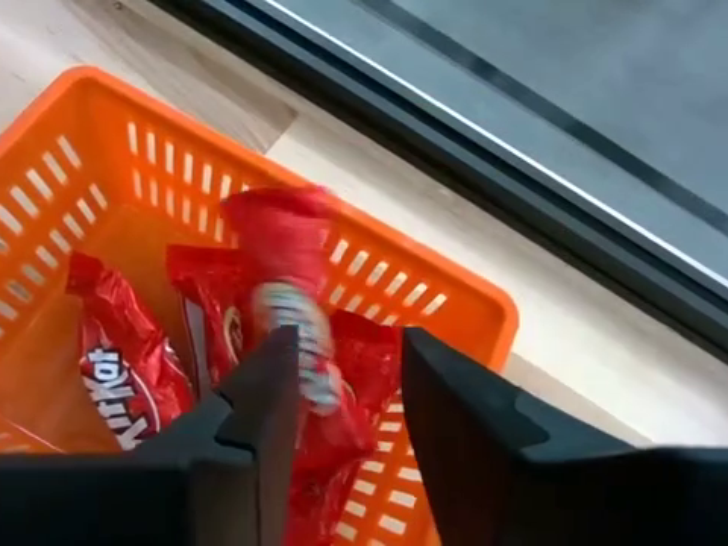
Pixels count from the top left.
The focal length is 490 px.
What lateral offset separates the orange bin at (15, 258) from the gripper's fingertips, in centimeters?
10.4 to the left
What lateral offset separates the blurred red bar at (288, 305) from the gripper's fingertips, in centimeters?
1.8 to the left
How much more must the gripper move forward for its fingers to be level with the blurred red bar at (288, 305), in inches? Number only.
1.4
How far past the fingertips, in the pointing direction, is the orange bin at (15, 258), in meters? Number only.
0.049
